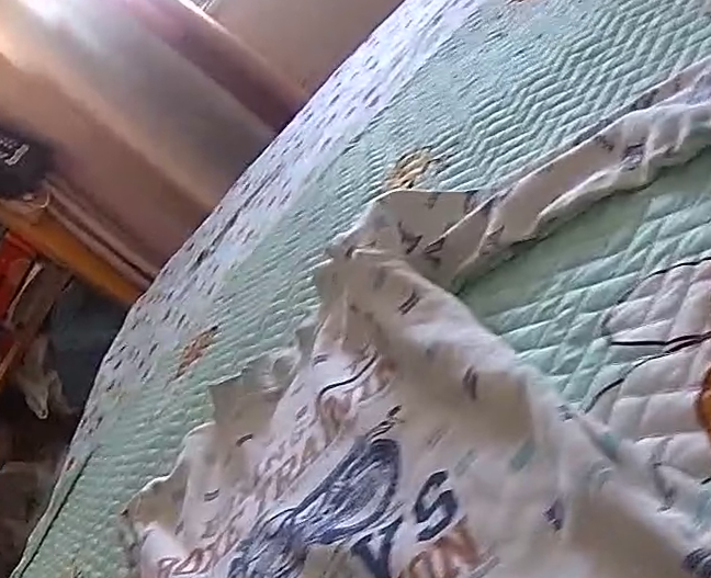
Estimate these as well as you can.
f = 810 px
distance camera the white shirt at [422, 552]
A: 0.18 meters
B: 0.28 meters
B: 0.28 meters

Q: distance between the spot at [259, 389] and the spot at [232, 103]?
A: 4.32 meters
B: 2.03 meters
B: 2.03 meters

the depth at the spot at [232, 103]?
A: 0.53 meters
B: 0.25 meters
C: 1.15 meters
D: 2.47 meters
D: 2.47 meters

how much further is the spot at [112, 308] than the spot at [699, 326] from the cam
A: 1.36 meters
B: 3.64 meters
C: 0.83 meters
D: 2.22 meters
D: 2.22 meters

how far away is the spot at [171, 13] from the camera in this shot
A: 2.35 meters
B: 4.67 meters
A: 2.35 meters

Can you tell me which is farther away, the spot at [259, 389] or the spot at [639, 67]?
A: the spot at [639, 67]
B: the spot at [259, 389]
B: the spot at [259, 389]

